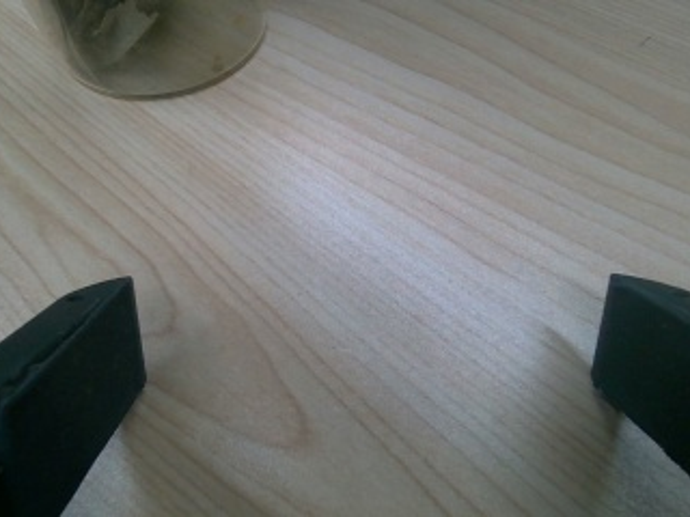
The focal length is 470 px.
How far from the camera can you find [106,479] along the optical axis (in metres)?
0.085

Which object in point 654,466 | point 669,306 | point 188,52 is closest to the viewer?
point 669,306

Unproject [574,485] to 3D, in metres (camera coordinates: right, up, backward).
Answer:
(0.043, -0.042, -0.089)

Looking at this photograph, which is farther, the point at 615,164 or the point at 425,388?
the point at 615,164

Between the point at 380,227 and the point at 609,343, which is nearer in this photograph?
the point at 609,343

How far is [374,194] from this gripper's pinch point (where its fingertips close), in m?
0.023

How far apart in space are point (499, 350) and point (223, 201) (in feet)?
0.237

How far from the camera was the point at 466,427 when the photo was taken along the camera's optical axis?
0.093 m

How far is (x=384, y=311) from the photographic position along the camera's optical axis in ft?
0.338

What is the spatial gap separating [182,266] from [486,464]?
76mm

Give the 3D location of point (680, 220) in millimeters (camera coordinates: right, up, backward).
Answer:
(81, 9, -117)

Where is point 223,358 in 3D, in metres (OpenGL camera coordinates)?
(-0.025, -0.021, -0.097)

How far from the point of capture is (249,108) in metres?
0.128

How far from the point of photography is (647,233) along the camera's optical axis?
0.115 meters

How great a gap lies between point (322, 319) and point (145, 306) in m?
0.039

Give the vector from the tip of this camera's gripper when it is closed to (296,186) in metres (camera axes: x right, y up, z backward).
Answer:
(-0.016, 0.025, -0.004)

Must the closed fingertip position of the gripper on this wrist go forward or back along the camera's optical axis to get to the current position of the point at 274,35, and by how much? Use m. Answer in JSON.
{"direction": "forward", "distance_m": 0.029}

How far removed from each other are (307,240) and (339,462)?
0.049 metres

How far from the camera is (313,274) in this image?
10.6 cm

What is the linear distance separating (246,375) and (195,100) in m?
0.079

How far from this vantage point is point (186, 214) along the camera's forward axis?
0.112 meters

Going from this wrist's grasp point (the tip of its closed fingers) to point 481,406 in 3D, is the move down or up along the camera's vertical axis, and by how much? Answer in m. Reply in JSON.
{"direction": "down", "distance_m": 0.023}

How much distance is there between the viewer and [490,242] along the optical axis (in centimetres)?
11.2

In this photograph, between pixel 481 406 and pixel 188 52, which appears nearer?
pixel 481 406

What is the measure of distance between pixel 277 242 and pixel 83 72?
0.074 meters

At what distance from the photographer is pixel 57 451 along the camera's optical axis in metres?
0.059

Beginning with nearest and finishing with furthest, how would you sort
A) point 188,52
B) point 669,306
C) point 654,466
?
point 669,306
point 654,466
point 188,52
